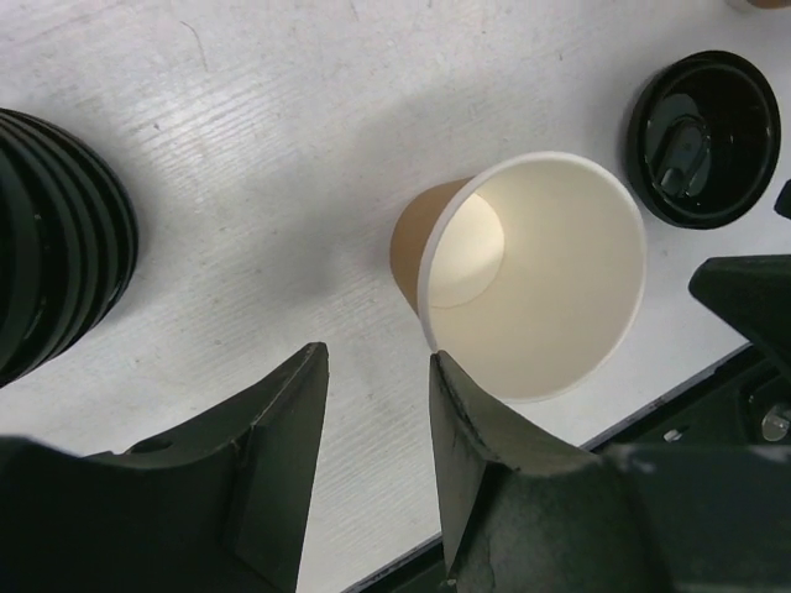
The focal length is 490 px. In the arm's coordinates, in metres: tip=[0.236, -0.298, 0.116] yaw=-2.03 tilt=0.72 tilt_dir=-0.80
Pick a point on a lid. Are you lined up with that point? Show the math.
Lid: pixel (705, 126)
Going straight down, the gripper lands at: (329, 294)
Error right in the picture ~ 0.208 m
Error up in the picture ~ 0.087 m
Picture right, in the arm's axes = (cos(yaw), sin(yaw)) = (cos(-2.03), sin(-2.03)) = (-0.443, -0.896)
Picture up, in the arm's axes = (-sin(yaw), cos(yaw)) = (0.896, -0.443)
Move = error right * picture right + error up * picture up = 0.208 * (-0.443, -0.896) + 0.087 * (0.896, -0.443) = (-0.014, -0.225) m
Goal = tip + move = (0.236, -0.298) + (-0.014, -0.225) = (0.222, -0.523) m
Distance to move = sqrt((-0.014)**2 + (-0.225)**2) = 0.225 m
Lined up (within 0.02 m)? 0.225 >= 0.02, so no
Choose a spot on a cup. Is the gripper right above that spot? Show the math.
Cup: pixel (517, 260)
Going straight down, the gripper lands at: (329, 294)
Error right in the picture ~ 0.095 m
Error up in the picture ~ 0.017 m
Picture right, in the arm's axes = (cos(yaw), sin(yaw)) = (cos(-2.03), sin(-2.03)) = (-0.443, -0.896)
Picture up, in the arm's axes = (-sin(yaw), cos(yaw)) = (0.896, -0.443)
Move = error right * picture right + error up * picture up = 0.095 * (-0.443, -0.896) + 0.017 * (0.896, -0.443) = (-0.027, -0.093) m
Goal = tip + move = (0.236, -0.298) + (-0.027, -0.093) = (0.209, -0.391) m
Distance to move = sqrt((-0.027)**2 + (-0.093)**2) = 0.097 m
Lined up (within 0.02 m)? 0.097 >= 0.02, so no
